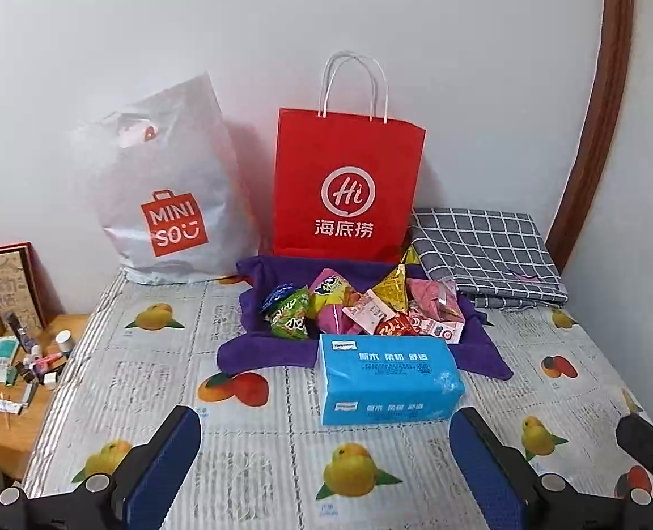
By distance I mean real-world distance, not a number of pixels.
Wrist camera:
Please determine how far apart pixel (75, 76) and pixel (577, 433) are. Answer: 98.4 centimeters
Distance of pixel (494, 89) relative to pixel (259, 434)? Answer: 71.0 centimeters
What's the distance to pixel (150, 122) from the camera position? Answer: 38.1 centimeters
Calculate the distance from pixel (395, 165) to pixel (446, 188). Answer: 21.1 centimeters
